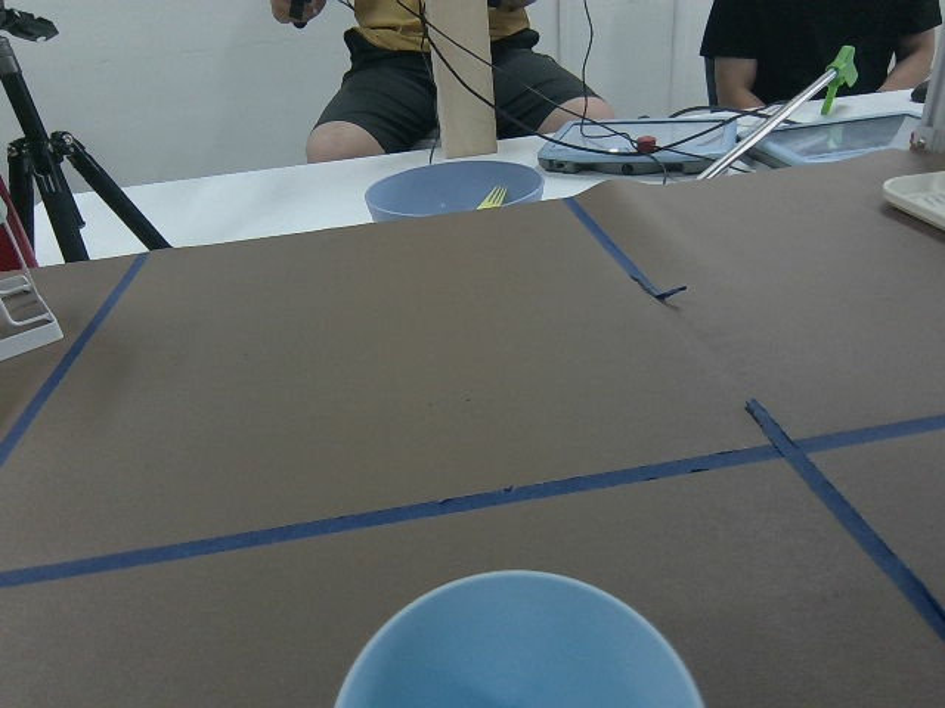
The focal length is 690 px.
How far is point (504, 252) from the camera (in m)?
0.565
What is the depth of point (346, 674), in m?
0.245
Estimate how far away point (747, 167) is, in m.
1.015
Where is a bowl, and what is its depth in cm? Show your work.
Location: (445, 188)
Edges: (365, 198), (541, 175)
Apparent size = sqrt((541 - 365)^2 + (198 - 175)^2) = 177 px
Actual size: about 19.7 cm
Distance from the camera = focal length * actual size / apparent size = 690 * 19.7 / 177 = 76.8 cm
